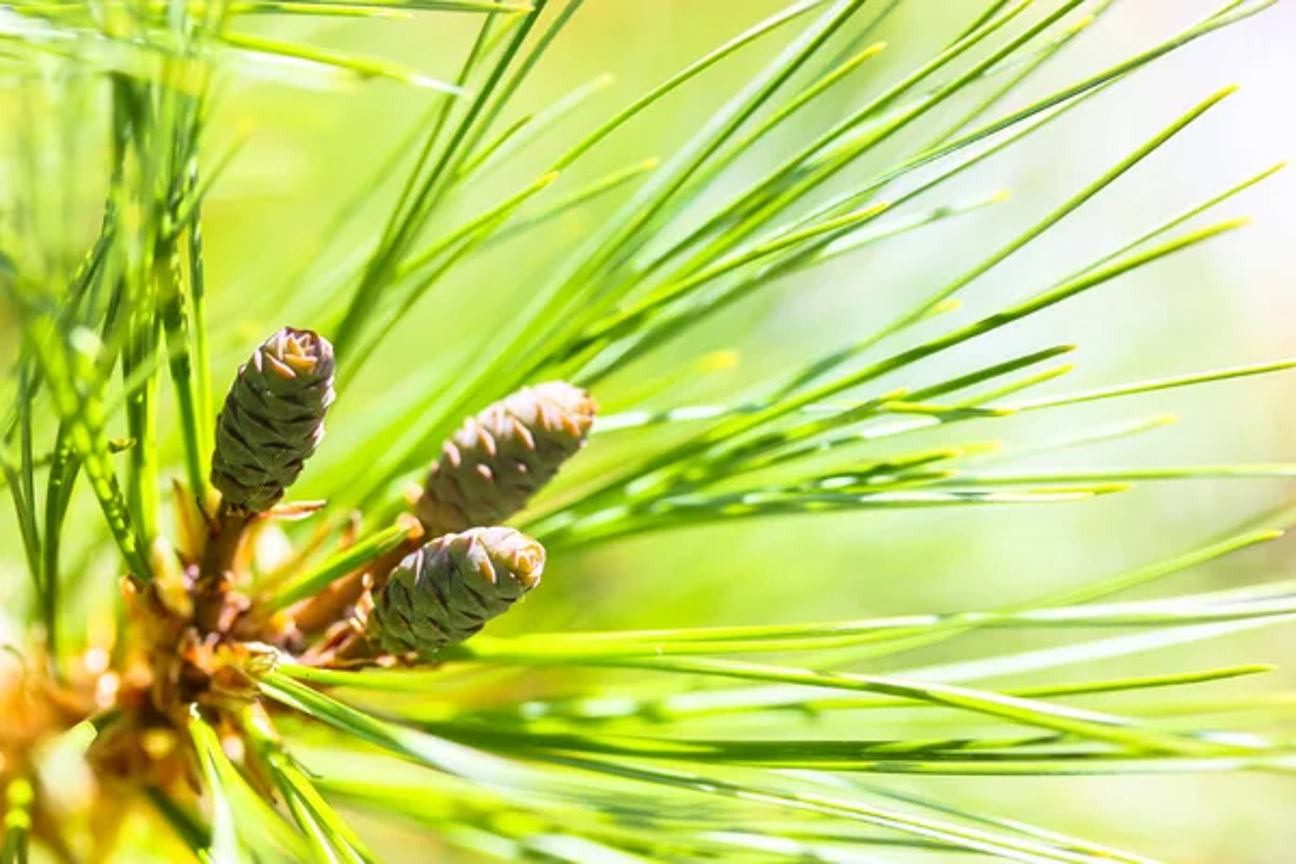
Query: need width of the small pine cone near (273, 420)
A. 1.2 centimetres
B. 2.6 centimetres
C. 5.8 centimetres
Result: A.
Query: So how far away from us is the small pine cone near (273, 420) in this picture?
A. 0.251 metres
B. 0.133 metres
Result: A.
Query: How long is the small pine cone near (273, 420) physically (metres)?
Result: 0.022 metres
